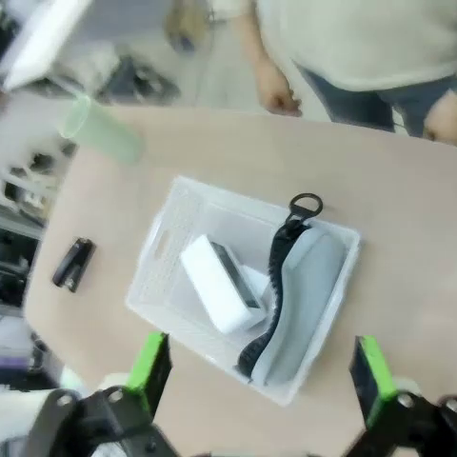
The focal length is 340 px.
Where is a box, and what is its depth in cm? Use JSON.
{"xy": [216, 286], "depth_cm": 43.4}
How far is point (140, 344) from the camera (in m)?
0.565
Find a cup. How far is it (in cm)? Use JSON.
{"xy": [102, 131], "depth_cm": 57.5}
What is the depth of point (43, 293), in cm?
75.2
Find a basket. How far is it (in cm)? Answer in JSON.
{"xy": [153, 278], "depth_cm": 52.3}
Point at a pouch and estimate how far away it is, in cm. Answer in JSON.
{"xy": [307, 286], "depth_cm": 37.9}
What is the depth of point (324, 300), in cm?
37.8
